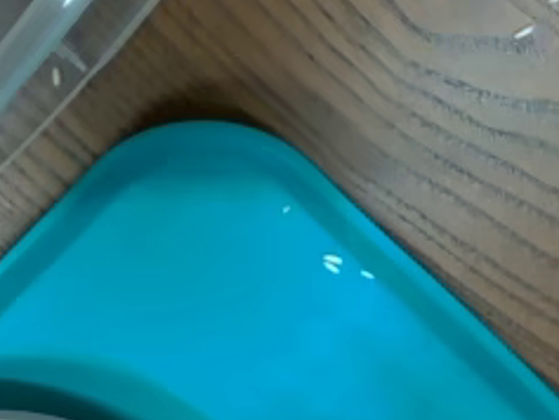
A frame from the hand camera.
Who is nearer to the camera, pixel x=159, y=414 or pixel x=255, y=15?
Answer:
Pixel x=255, y=15
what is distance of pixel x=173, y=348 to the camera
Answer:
0.273 meters
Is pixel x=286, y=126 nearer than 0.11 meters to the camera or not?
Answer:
No
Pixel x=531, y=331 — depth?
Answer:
0.278 meters
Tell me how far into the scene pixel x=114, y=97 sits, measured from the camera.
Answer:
0.249 meters
